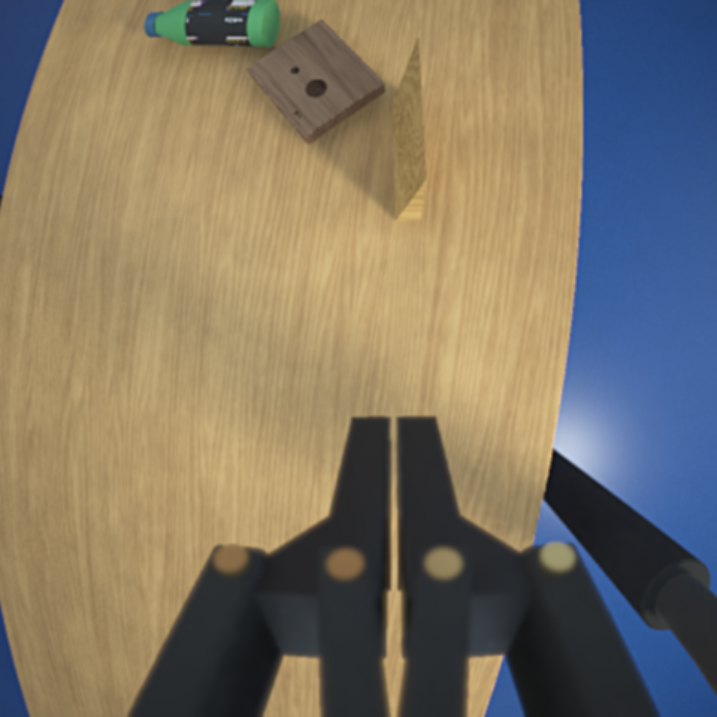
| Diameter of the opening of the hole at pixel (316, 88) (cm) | 2.1 |
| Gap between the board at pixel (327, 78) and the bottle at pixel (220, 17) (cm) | 1.0 |
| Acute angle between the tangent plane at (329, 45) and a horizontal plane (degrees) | 0 |
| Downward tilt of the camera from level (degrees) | 84 |
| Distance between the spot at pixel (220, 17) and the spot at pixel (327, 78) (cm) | 13.0 |
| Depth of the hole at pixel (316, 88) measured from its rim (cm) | 1.7 |
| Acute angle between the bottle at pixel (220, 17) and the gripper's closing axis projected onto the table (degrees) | 13 |
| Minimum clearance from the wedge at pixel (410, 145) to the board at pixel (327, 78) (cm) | 1.4 |
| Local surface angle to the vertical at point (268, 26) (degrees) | 1 |
